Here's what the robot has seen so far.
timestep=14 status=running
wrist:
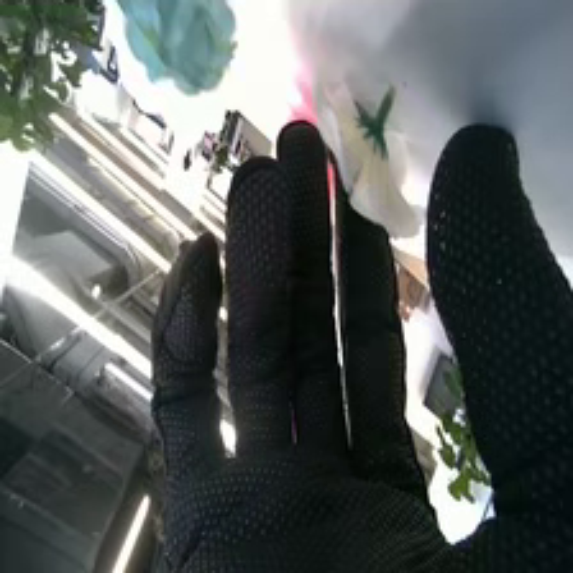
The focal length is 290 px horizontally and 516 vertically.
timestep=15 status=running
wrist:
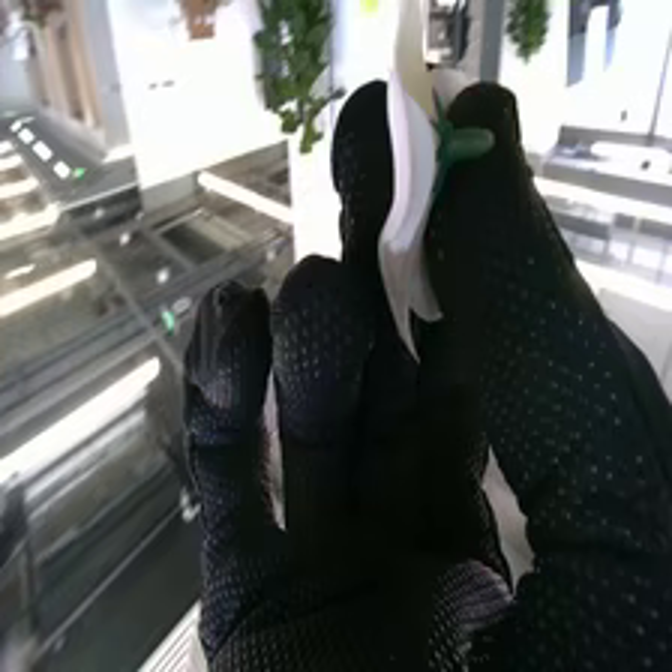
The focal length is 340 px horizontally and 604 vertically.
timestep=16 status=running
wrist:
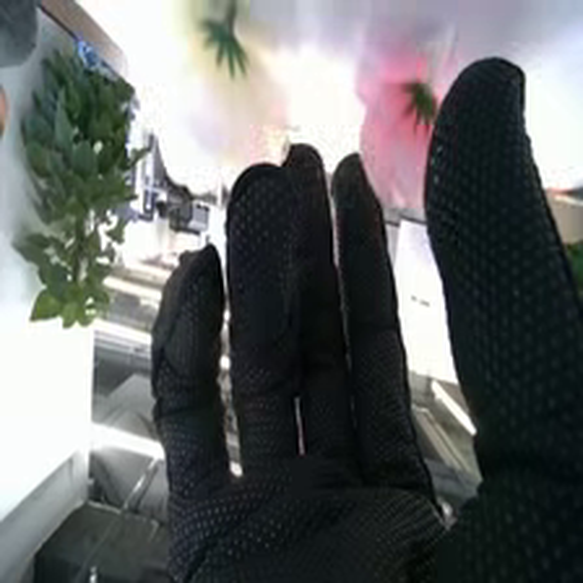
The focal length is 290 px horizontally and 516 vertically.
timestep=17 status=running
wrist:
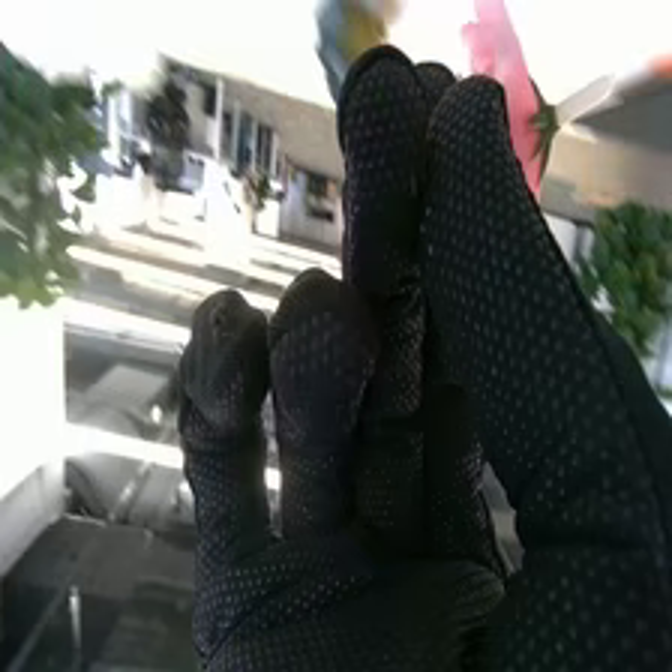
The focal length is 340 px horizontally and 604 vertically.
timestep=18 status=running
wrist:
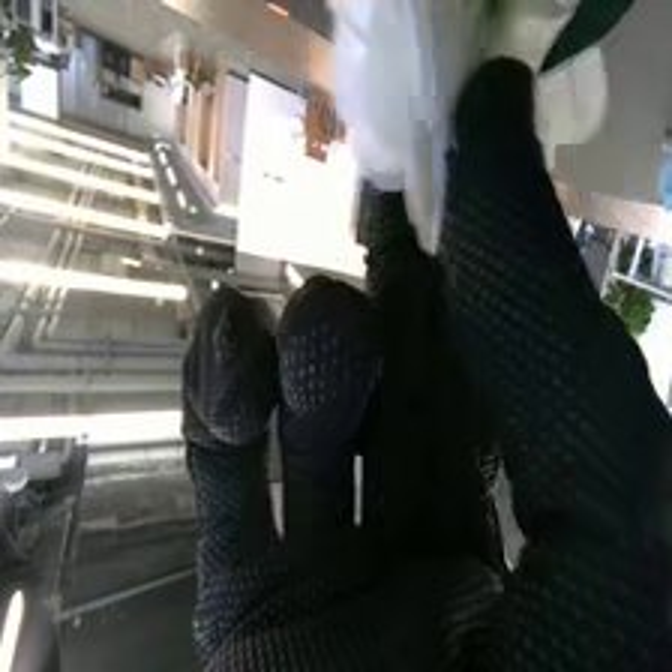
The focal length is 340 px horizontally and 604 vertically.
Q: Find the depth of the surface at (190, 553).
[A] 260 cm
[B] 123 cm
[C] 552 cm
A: [A]
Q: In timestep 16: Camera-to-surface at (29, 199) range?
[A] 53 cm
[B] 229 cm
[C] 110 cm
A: [B]
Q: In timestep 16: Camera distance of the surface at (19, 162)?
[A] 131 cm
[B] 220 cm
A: [B]
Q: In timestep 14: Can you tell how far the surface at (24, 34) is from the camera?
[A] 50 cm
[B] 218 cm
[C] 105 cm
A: [B]
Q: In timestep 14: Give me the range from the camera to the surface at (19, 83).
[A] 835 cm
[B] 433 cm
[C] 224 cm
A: [C]
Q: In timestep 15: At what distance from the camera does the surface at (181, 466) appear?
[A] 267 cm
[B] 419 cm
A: [A]
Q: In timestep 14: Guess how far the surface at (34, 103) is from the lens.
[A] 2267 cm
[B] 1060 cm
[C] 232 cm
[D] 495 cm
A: [C]
